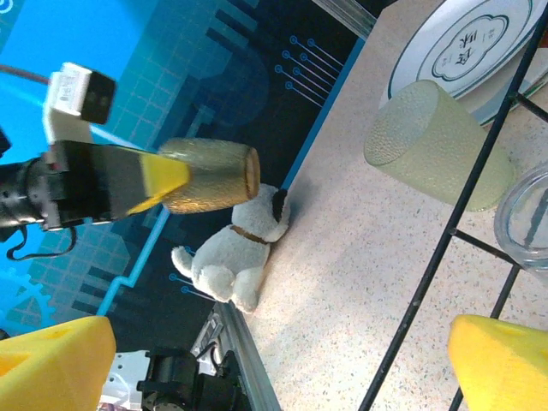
To move the dish rack at pixel [512, 98] away from the middle of the image, do I slide it left or right?
Right
If you stood in front of the camera, facing it, which way, left or right, would you turn your head to look straight at the dish rack at pixel [512, 98]?
Left
